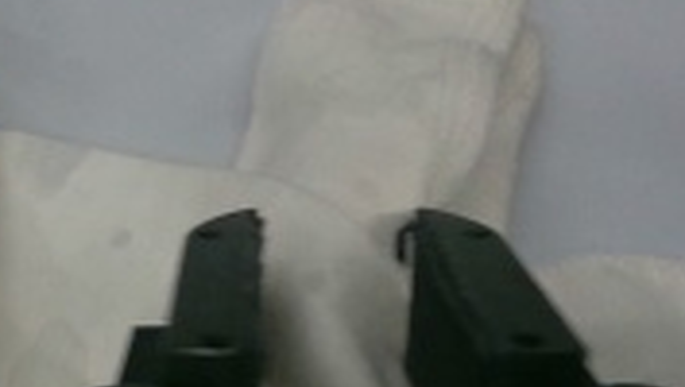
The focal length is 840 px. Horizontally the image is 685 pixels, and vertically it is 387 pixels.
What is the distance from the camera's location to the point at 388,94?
0.122 m

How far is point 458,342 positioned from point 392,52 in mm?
70

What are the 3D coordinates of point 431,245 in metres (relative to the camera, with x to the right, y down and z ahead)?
(0.009, 0.006, 0.091)

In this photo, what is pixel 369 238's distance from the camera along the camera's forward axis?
0.098m

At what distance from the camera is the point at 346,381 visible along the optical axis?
8.8cm

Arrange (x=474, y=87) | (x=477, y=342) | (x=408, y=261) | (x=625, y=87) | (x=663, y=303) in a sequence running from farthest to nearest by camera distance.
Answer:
1. (x=625, y=87)
2. (x=663, y=303)
3. (x=474, y=87)
4. (x=408, y=261)
5. (x=477, y=342)

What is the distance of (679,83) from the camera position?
0.572 feet

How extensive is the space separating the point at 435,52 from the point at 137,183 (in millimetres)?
53

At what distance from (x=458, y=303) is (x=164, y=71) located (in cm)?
10.8

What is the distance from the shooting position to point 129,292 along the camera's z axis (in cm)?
12.4

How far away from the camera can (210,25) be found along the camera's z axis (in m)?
0.179

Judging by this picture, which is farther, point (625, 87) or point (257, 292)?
point (625, 87)

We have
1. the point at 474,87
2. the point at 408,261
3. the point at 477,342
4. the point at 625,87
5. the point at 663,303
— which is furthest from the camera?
the point at 625,87

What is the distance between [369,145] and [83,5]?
0.097 m

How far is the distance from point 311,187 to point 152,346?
0.036 m

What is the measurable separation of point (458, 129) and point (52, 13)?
0.348 feet

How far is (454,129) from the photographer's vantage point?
114 millimetres

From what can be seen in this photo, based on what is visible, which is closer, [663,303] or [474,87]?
[474,87]

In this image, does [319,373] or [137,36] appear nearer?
[319,373]

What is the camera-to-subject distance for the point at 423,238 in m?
0.094

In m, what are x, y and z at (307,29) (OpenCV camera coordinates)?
(-0.007, -0.030, 0.155)

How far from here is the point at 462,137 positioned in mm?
114

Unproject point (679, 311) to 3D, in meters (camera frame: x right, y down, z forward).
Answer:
(0.056, 0.020, 0.146)
